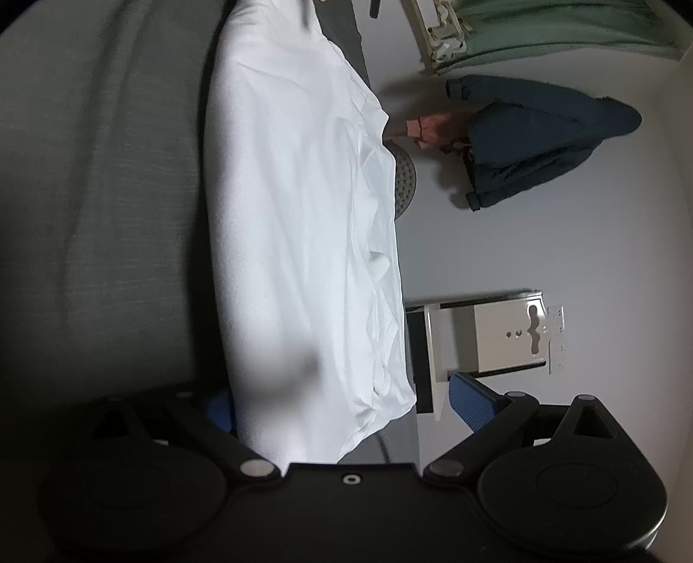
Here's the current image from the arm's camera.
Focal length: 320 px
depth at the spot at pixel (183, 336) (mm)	111
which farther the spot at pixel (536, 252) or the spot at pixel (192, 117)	spot at pixel (536, 252)
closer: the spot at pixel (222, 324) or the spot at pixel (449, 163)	spot at pixel (222, 324)
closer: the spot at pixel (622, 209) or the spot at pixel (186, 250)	spot at pixel (186, 250)
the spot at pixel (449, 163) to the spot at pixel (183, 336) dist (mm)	1622
